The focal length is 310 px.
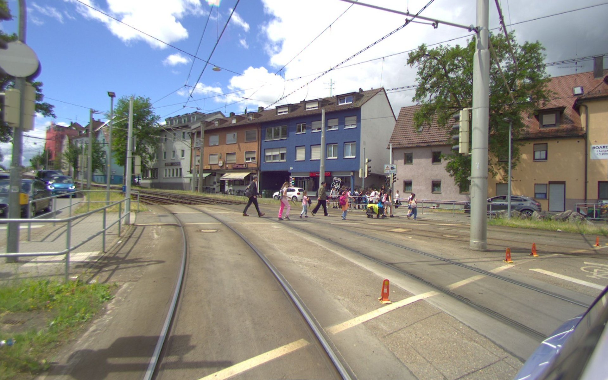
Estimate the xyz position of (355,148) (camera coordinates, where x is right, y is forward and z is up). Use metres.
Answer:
(6.01, 34.07, 3.94)

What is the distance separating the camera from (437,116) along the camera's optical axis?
25.4m

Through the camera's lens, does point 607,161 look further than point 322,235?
Yes

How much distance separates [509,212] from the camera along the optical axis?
1631cm

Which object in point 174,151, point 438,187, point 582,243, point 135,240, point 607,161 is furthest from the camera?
point 174,151

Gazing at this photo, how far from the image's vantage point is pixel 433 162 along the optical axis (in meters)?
28.9

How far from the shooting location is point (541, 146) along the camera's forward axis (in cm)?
2451

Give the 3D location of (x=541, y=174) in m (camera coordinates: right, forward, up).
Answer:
(18.65, 24.32, 0.86)

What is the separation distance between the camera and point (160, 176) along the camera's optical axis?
183 feet

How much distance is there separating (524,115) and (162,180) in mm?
52094

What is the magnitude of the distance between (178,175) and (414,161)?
38500mm

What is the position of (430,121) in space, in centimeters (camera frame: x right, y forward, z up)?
(1109, 2664, 528)

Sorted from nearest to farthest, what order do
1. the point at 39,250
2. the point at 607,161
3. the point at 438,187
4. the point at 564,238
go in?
the point at 39,250, the point at 564,238, the point at 607,161, the point at 438,187

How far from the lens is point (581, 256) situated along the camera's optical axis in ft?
23.2

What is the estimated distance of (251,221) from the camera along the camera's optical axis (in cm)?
1154

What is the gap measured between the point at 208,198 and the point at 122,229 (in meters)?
16.6

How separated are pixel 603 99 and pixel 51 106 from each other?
149 feet

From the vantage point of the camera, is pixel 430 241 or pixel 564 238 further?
pixel 564 238

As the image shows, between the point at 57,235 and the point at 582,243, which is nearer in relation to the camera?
the point at 57,235

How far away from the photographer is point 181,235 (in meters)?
8.42

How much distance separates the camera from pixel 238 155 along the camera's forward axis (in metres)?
44.2

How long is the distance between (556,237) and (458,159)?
14.2m

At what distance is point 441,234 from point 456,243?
5.98 ft
